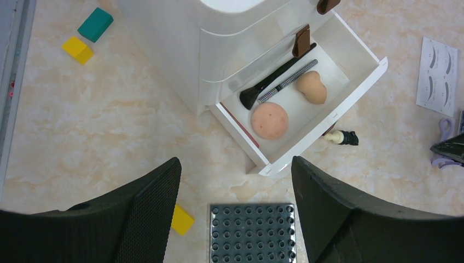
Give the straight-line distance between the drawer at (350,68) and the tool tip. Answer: 34.2 cm away.
